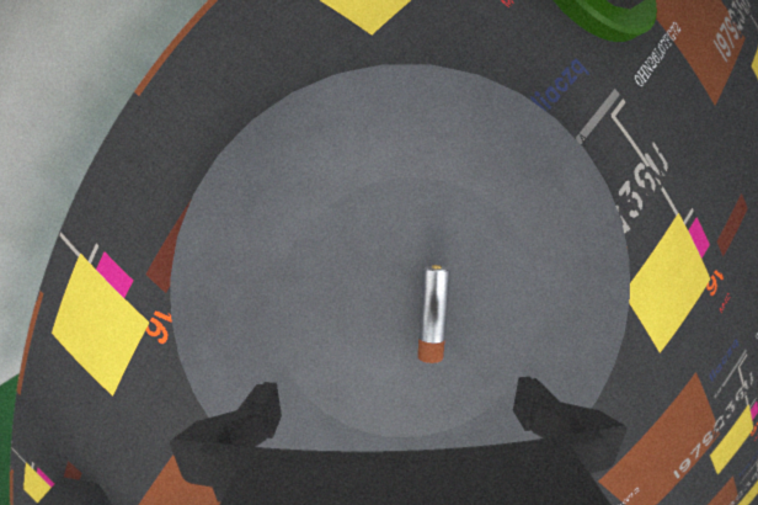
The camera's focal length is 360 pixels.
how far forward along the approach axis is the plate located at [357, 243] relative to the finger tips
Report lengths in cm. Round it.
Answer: 6
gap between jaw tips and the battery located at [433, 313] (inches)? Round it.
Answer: 2
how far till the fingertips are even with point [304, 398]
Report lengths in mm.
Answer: 54
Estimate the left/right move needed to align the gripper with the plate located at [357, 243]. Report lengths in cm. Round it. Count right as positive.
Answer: -2
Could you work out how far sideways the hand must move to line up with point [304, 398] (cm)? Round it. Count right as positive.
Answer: -5
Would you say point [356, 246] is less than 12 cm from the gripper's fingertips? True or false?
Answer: true
